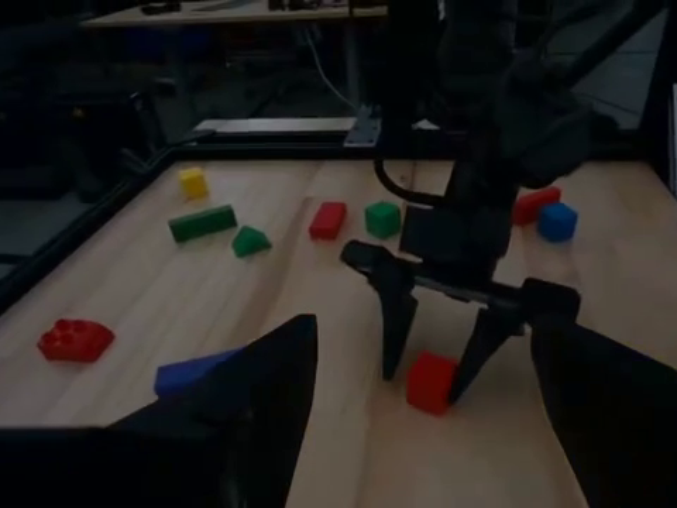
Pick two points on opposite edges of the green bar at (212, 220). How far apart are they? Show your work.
Real size ≈ 7.4 cm
Endpoints: (172, 232), (234, 214)
Size in pixels = √((234 − 172)² + (232 − 214)²) = 65 px
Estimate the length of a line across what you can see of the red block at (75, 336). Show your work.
Real size ≈ 3.6 cm
Endpoints: (74, 360), (76, 320)
Size in pixels = √((76 − 74)² + (360 − 320)²) = 40 px
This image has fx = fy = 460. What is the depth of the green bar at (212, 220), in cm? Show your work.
Distance = focal length × real size ÷ size in pixels = 460 × 7.4 ÷ 65 = 52.4 cm
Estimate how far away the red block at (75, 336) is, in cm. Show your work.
Distance = focal length × real size ÷ size in pixels = 460 × 3.6 ÷ 40 = 41.4 cm
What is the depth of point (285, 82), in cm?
359.3
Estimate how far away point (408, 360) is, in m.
0.381
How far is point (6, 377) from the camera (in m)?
0.388
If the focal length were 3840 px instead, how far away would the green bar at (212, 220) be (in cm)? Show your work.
Distance = focal length × real size ÷ size in pixels = 3840 × 7.4 ÷ 65 = 437.2 cm
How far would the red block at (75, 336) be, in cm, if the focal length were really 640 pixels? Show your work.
Distance = focal length × real size ÷ size in pixels = 640 × 3.6 ÷ 40 = 57.6 cm
